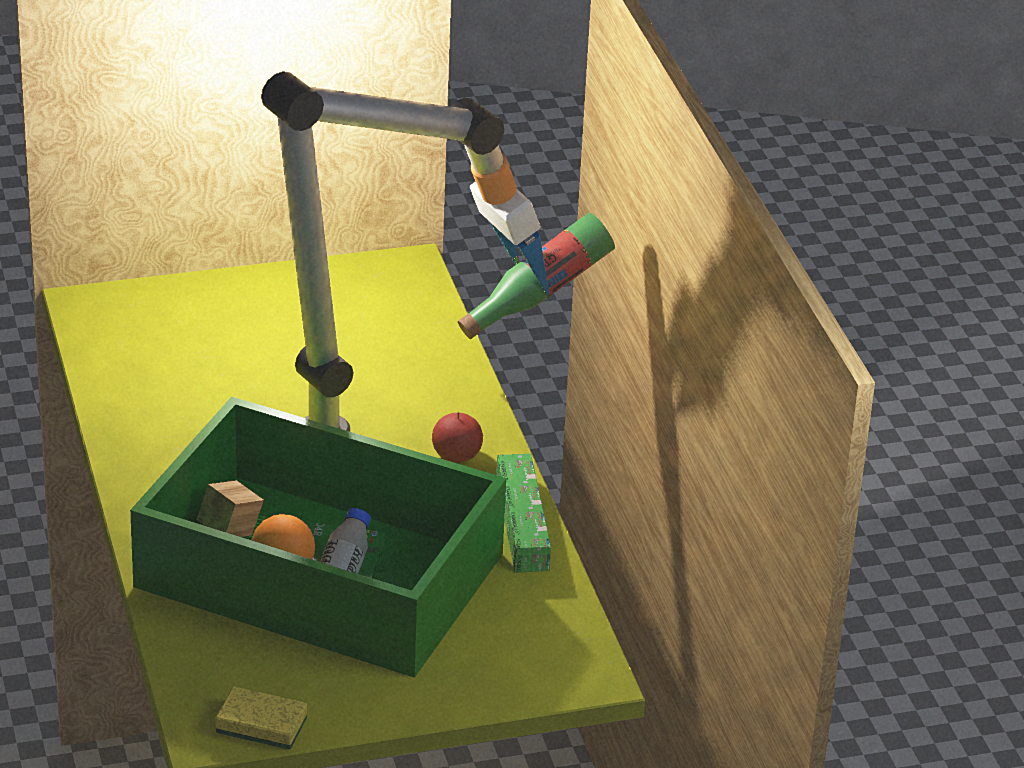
What distance is the box @ 524,514 from the camera at? Looks like 3.92 m.
What's the range from the camera to the bottle @ 558,268? Roughly 4.15 m from the viewpoint.
Checking: how far is the sponge @ 261,717 from my camera right now? About 3.62 m.
Compute the depth of the point at 543,524 in camera coordinates. It's about 3.90 m away.
The point at 556,488 is further than the point at 310,532 by how much? Roughly 1.62 m.
